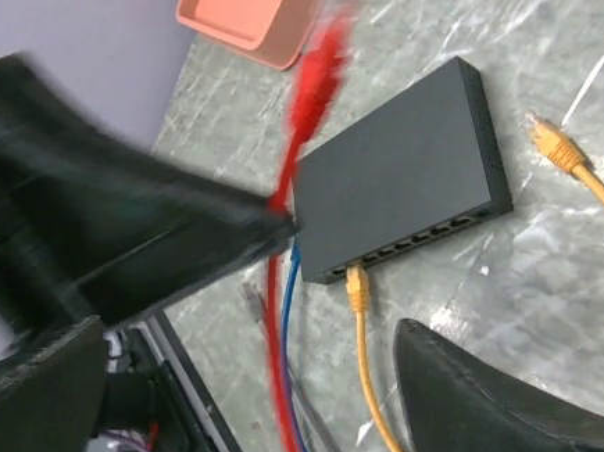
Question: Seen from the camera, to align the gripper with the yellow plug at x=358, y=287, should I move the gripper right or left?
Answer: Right

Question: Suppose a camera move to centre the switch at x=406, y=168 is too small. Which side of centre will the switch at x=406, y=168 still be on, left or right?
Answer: Right

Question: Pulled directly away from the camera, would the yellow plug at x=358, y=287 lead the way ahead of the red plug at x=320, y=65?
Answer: Yes

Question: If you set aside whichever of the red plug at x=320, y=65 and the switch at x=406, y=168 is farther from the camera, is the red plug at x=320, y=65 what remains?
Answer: Yes

